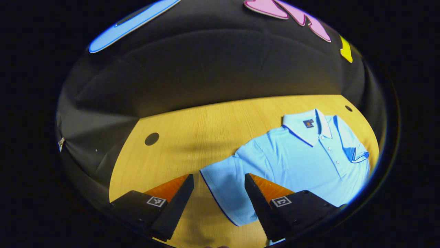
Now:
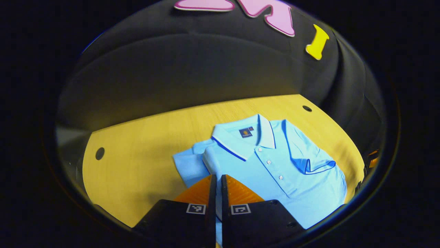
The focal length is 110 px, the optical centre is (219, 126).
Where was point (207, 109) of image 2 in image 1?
[269, 101]
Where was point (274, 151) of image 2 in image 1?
[331, 140]
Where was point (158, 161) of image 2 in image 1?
[230, 147]
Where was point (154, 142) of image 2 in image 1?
[223, 128]
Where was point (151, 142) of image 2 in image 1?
[219, 128]
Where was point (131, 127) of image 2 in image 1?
[189, 114]
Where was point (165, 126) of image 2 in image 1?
[231, 114]
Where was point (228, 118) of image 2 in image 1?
[290, 110]
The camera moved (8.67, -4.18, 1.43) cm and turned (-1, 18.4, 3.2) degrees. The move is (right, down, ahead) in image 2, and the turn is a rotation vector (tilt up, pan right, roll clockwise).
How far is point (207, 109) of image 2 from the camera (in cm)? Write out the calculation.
In image 1: (269, 101)
Lens distortion: too large to triangulate
Estimated depth ≈ 34.5 cm
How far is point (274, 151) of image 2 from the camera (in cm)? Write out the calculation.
In image 1: (331, 140)
Lens distortion: too large to triangulate
Estimated depth ≈ 22.3 cm
